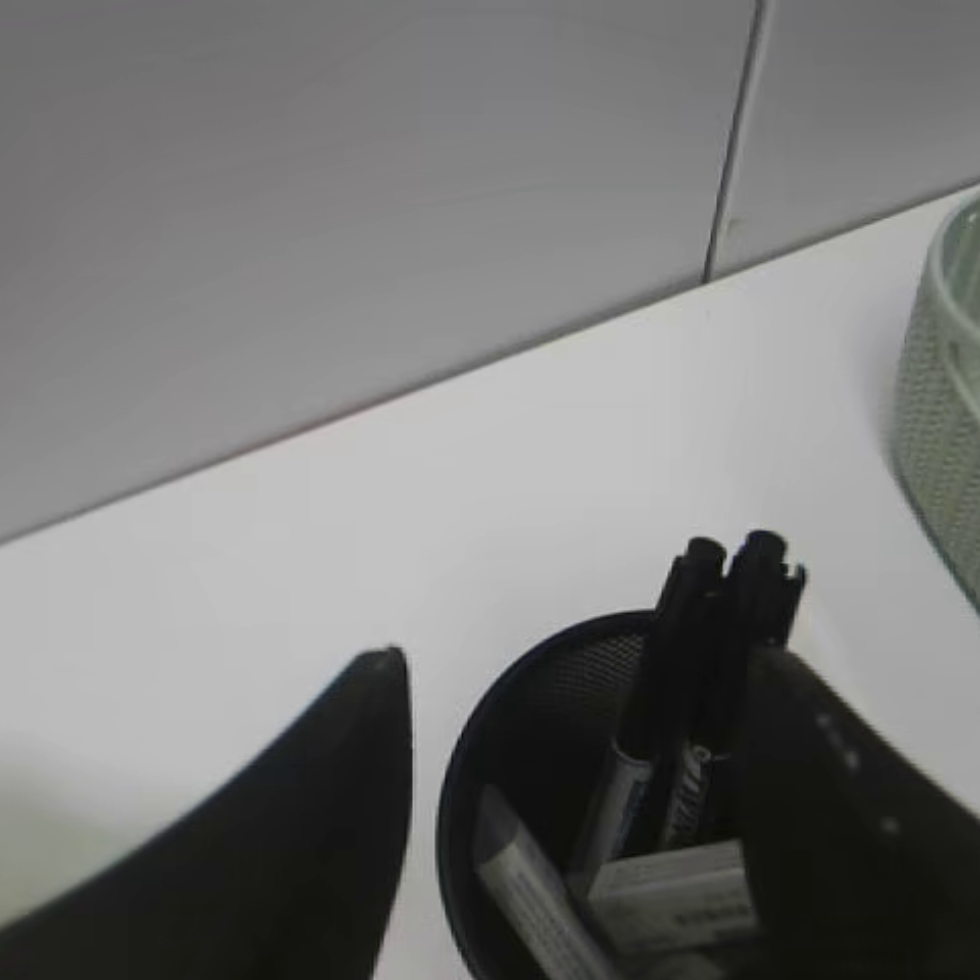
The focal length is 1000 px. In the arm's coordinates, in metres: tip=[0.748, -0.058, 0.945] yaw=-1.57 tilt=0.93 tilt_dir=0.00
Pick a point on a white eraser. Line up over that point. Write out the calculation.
White eraser: pixel (668, 889)
Spot straight below the gripper: (564, 878)
Gap right in the picture ≈ 0.019 m
Gap up in the picture ≈ -0.002 m
Picture right, in the arm's axes = (cos(yaw), sin(yaw)) = (cos(-1.57), sin(-1.57)) = (0.001, -1.000)
Picture up, in the arm's axes = (-sin(yaw), cos(yaw)) = (1.000, 0.001)
Move = gap right × picture right + gap up × picture up = 0.019 × (0.001, -1.000) + (-0.002) × (1.000, 0.001) = (-0.002, -0.019) m
Target = tip + move = (0.748, -0.058) + (-0.002, -0.019) = (0.746, -0.077) m
Length of the move = √((-0.002)² + (-0.019)²) = 0.019 m
Lined up to begin with (within 0.02 m)? 0.019 < 0.02, so yes
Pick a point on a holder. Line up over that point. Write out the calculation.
Holder: pixel (513, 758)
Spot straight below the gripper: (564, 878)
Gap right in the picture ≈ -0.010 m
Gap up in the picture ≈ 0.020 m
Picture right, in the arm's axes = (cos(yaw), sin(yaw)) = (cos(-1.57), sin(-1.57)) = (0.001, -1.000)
Picture up, in the arm's axes = (-sin(yaw), cos(yaw)) = (1.000, 0.001)
Move = gap right × picture right + gap up × picture up = -0.010 × (0.001, -1.000) + 0.020 × (1.000, 0.001) = (0.020, 0.010) m
Target = tip + move = (0.748, -0.058) + (0.020, 0.010) = (0.768, -0.048) m
Length of the move = √(0.020² + 0.010²) = 0.022 m
Lined up to begin with (within 0.02 m)? 0.022 ≥ 0.02, so no
